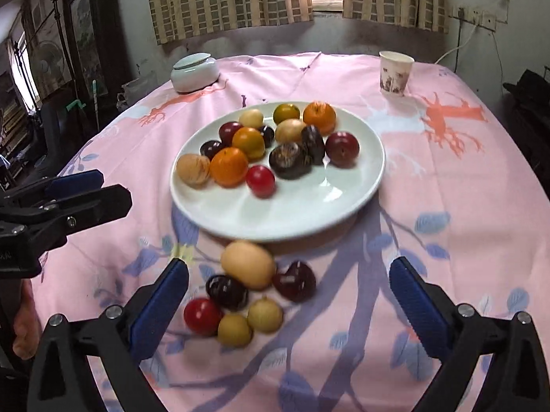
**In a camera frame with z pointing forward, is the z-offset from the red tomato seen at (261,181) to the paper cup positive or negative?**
positive

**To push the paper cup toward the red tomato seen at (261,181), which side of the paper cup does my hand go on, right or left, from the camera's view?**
right

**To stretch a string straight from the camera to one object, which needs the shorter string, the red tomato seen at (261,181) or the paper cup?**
the red tomato

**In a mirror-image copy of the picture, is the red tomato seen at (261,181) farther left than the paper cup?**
no

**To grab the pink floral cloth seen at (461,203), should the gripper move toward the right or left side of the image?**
right

